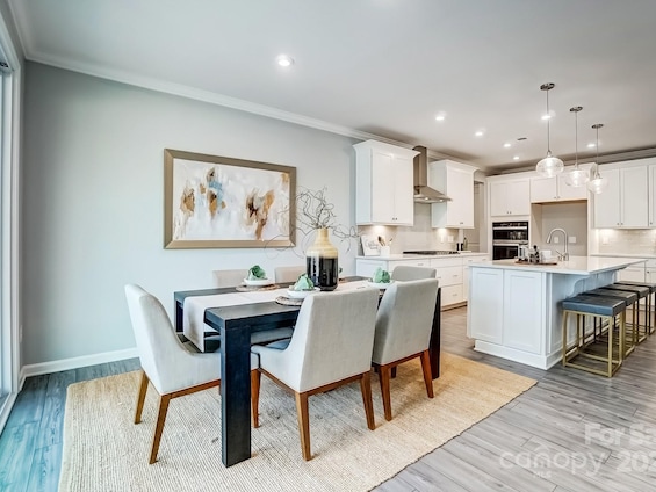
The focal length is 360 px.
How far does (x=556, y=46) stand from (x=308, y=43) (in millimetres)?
1901

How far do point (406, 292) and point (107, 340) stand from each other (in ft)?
9.05

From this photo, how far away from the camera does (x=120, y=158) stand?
10.8ft

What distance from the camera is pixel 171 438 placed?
6.81 ft

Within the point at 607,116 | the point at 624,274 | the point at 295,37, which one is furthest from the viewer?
the point at 624,274

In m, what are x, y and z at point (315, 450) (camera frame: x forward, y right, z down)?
(1.95, -0.07, 1.11)

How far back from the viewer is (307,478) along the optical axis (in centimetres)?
173

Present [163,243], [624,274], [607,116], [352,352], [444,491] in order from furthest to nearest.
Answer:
[624,274] > [607,116] > [163,243] > [352,352] > [444,491]

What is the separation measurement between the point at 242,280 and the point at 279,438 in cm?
138

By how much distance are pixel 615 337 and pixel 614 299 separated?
117 cm

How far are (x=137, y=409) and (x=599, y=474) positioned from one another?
8.43 ft

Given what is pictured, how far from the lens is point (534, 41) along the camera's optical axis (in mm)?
2653

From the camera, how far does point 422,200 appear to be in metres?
5.94

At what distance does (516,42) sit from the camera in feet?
8.79

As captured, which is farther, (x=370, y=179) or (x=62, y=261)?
(x=370, y=179)

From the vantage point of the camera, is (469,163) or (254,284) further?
(469,163)

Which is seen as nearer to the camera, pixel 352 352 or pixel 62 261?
pixel 352 352

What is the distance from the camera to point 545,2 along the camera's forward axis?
2224 millimetres

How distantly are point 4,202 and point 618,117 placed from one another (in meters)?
6.15

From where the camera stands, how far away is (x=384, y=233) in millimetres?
5620

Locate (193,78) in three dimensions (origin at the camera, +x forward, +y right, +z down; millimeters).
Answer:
(3355, -1249, -1557)

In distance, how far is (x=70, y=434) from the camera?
2114mm

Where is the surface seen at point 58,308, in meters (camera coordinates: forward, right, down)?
(3.07, -2.27, 0.53)
